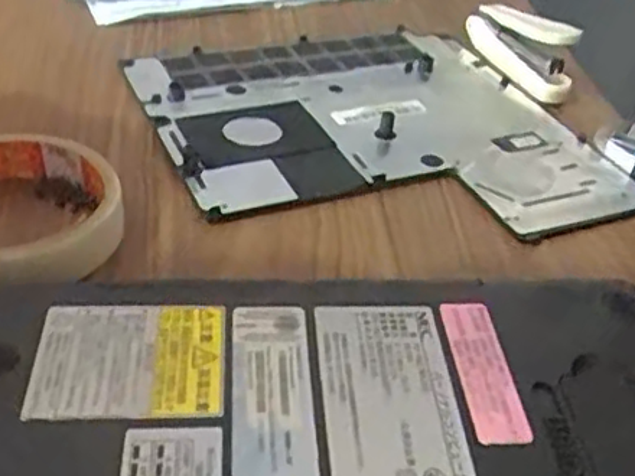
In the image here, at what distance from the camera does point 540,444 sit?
228mm

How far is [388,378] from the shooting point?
0.242m

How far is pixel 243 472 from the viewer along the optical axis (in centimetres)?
21.2

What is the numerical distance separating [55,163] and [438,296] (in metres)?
0.193

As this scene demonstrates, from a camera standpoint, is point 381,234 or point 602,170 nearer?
point 381,234

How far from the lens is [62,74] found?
457 mm

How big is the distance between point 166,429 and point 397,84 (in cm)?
30.1

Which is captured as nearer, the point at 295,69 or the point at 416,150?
the point at 416,150

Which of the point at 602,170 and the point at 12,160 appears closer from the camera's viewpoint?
the point at 12,160

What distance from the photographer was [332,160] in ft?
1.326

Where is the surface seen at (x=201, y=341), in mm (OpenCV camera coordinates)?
(-36, 32, 250)

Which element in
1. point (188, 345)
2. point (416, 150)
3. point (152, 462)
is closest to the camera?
point (152, 462)

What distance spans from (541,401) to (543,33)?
0.942 ft

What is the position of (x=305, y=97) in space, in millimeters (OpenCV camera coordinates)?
(-7, -79, 450)

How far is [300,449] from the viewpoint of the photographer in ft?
0.724

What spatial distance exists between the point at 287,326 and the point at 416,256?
0.115 metres

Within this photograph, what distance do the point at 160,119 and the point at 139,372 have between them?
0.212 metres

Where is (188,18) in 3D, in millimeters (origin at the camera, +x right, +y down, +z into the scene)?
(-84, -144, 526)

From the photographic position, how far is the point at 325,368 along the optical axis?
24.1cm

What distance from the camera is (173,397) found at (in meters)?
0.231

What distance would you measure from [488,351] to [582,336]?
1.21 inches

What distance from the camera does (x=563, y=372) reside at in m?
0.248

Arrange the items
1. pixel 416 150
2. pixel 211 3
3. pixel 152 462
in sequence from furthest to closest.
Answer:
pixel 211 3 → pixel 416 150 → pixel 152 462
